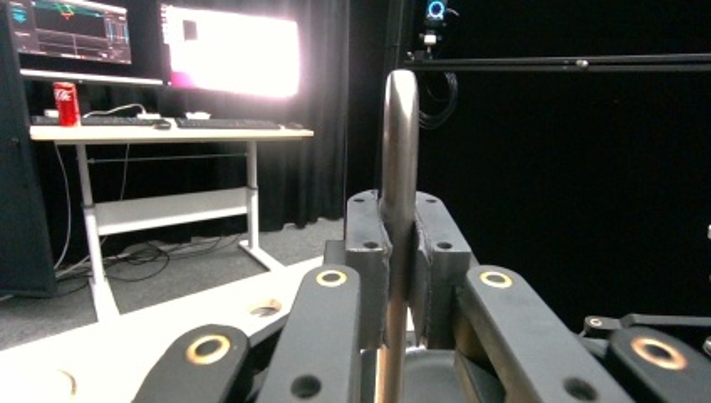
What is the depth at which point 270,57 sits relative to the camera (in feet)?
5.755

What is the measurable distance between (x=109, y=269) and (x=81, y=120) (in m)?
0.811

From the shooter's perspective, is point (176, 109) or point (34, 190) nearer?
point (34, 190)

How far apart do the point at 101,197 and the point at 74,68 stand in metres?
0.607

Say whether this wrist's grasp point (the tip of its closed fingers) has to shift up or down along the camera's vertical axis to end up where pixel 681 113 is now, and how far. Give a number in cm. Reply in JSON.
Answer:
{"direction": "up", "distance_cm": 22.7}

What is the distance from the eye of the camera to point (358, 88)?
143.1cm

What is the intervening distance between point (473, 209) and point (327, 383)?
1.414 m

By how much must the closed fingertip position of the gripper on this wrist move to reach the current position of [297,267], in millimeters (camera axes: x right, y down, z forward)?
(-111, 104, 512)

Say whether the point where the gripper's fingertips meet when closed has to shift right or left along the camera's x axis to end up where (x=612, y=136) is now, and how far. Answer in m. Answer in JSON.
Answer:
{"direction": "right", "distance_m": 0.699}

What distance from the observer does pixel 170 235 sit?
2.086 metres

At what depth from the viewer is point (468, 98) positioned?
1.352 meters

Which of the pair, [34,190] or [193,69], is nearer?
[34,190]

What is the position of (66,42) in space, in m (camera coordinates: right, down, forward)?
(-1.066, -0.587, 1.325)

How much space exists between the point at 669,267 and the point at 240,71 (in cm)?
175.4

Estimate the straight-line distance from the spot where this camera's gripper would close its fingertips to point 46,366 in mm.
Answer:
452

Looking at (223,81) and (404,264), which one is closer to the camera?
(404,264)

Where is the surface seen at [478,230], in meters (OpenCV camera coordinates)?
(0.462, 0.105, 1.379)

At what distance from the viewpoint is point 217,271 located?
73.33 inches

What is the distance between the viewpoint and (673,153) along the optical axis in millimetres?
906

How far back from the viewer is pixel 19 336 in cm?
129.5

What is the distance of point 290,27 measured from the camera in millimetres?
1750

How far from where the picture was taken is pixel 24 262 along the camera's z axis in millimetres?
1322

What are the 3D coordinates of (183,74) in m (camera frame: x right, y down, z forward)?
(-0.769, -0.569, 1.607)

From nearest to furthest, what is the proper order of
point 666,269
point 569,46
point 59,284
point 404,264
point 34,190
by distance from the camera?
point 404,264 → point 666,269 → point 569,46 → point 34,190 → point 59,284

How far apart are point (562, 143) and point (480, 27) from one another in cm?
50.3

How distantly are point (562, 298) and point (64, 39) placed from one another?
6.405 feet

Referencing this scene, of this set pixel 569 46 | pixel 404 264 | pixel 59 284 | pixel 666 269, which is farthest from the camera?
pixel 59 284
